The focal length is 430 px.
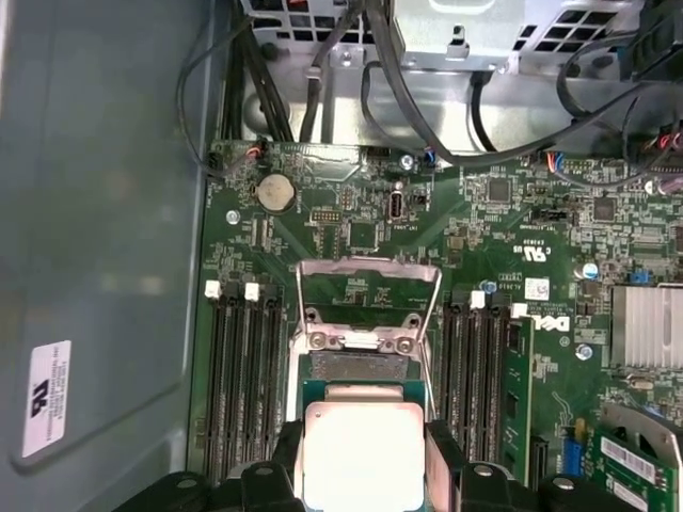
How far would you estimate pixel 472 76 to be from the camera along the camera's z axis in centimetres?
24.9

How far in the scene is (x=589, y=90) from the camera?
9.85 inches

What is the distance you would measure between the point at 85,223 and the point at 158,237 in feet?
0.170

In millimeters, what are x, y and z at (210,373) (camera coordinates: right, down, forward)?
(-69, 61, 226)

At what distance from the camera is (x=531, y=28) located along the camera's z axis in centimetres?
22.2

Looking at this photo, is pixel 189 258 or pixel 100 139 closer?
pixel 100 139

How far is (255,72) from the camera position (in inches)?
9.74

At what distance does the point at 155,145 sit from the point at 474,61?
134 mm

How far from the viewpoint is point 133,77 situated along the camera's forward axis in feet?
0.521

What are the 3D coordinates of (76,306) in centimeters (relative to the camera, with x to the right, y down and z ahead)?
(-8.3, 1.5, 13.3)

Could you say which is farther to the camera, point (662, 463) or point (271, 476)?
point (662, 463)

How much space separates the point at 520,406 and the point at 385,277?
0.091 meters

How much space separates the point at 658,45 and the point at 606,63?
0.302ft

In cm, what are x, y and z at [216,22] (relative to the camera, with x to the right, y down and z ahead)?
(-6.9, -13.4, 23.6)

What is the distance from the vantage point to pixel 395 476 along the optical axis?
0.148 m

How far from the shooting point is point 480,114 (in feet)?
0.817

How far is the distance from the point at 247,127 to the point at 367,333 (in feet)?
0.465

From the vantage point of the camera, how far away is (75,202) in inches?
5.10

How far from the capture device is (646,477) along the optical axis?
168 millimetres

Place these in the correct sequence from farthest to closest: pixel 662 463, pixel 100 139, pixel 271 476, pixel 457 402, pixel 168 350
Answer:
1. pixel 457 402
2. pixel 168 350
3. pixel 662 463
4. pixel 100 139
5. pixel 271 476

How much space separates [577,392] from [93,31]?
268 mm

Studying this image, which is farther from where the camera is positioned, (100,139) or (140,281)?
(140,281)

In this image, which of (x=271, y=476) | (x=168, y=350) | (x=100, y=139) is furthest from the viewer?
(x=168, y=350)
